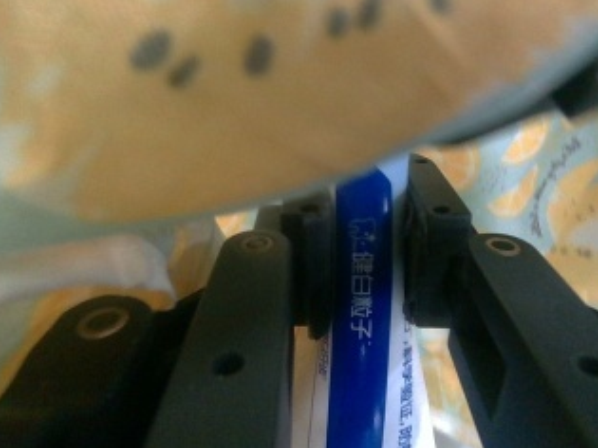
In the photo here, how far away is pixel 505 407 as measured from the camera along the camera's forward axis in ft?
0.19

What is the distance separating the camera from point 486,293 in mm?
66

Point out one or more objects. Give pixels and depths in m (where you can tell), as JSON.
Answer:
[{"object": "flat blue-and-white packet", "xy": [361, 310], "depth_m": 0.091}, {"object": "raised bag film", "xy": [240, 101]}]

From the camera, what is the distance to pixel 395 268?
9.1 cm

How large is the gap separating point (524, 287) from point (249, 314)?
44 mm

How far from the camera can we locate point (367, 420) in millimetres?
92

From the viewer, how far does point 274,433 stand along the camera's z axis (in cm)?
4.6

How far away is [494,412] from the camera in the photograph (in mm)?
63

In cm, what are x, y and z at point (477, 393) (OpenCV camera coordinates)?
(3.2, 3.0, 7.1)

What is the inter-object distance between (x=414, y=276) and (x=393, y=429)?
3.7cm

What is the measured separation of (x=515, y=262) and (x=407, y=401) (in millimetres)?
43

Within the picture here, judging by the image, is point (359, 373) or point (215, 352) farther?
point (359, 373)

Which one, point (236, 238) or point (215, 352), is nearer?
point (215, 352)

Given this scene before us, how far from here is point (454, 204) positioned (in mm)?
84

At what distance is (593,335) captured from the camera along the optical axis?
0.05m

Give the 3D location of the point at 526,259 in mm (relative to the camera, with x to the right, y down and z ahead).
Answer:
(41, 6, 72)
